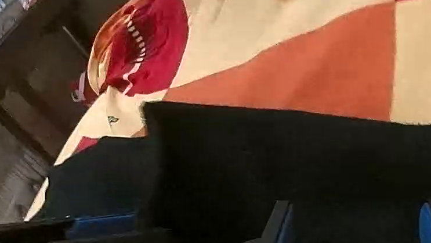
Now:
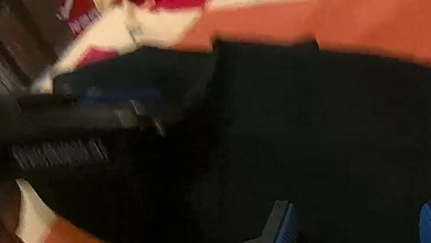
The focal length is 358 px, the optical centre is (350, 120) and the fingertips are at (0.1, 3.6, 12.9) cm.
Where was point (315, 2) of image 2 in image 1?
[256, 63]
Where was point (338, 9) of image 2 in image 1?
[276, 66]
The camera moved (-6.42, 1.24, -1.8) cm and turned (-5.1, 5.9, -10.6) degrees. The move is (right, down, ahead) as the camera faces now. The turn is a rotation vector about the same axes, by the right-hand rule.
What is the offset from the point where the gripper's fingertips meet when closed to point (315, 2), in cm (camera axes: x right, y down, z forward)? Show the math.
Match in image 1: (256, 63)
Lens distortion: small
Corrected for the turn = (256, 63) rotated by (5.1, -5.9, 10.6) degrees = (229, 7)
Disparity in x = 229 - 315 = -86 px
Pixels from centre = 229 - 350 = -121 px
Depth = (focal length * move right - pixels from centre * move ahead) / disparity = (358 * (-6.42) - (-121) * (-1.8)) / (-86) = (-2298.36 - 217.8) / (-86) = -2516.16 / (-86) = 29.3 cm
Right of the camera ~ -3.0 cm
Down from the camera ~ -10.1 cm
From the fingertips = (right, down, depth) - fingertips = (-3.0, -10.1, 29.3) - (0.1, 3.6, 12.9) = (-3.1, -13.7, 16.4) cm
Is that point where the fingertips would close? no
